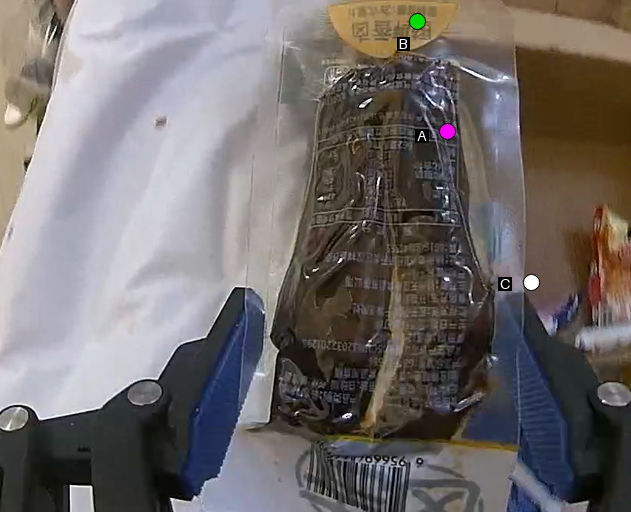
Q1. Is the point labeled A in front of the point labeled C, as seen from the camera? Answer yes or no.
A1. Yes

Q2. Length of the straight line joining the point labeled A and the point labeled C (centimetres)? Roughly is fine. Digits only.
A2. 24

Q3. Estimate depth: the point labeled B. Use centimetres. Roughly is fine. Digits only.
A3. 10

